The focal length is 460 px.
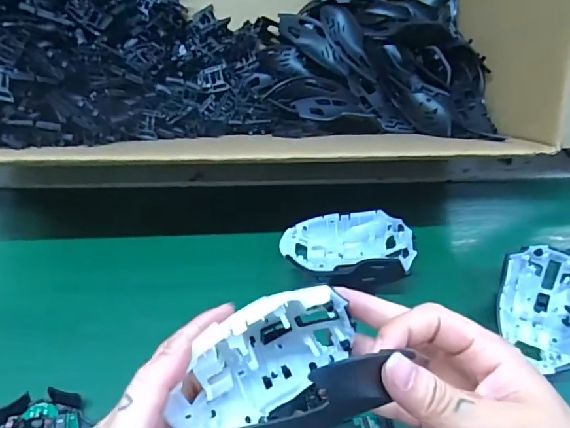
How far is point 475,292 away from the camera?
0.398 m

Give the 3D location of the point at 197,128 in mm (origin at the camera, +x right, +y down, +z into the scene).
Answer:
(-85, -82, 439)

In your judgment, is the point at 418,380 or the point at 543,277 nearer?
the point at 418,380

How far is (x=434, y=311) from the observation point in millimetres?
234

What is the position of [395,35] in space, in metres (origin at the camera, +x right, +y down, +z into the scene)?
(0.118, -0.191, 0.487)

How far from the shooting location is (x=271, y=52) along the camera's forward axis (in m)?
0.497

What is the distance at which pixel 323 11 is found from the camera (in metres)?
0.480

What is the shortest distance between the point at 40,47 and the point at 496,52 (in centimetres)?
42.5

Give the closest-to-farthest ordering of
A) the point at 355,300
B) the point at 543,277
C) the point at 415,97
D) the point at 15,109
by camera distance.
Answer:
the point at 355,300
the point at 15,109
the point at 543,277
the point at 415,97

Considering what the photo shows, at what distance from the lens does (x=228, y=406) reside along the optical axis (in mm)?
271

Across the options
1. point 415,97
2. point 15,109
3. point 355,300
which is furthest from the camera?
point 415,97

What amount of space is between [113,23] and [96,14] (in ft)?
0.057

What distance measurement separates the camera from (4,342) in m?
0.515

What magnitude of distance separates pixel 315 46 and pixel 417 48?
0.110 meters

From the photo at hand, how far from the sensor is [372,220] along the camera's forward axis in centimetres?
42.5

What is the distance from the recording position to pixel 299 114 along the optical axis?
46.1cm

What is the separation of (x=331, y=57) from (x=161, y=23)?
0.178m

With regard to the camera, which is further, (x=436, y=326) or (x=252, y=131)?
(x=252, y=131)

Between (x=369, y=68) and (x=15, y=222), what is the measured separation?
1.341 feet

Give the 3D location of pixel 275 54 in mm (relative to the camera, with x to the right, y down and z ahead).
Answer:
(-10, -173, 494)

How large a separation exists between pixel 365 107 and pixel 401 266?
0.641 ft

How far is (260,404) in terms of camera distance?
0.271 meters

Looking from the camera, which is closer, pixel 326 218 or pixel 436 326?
pixel 436 326
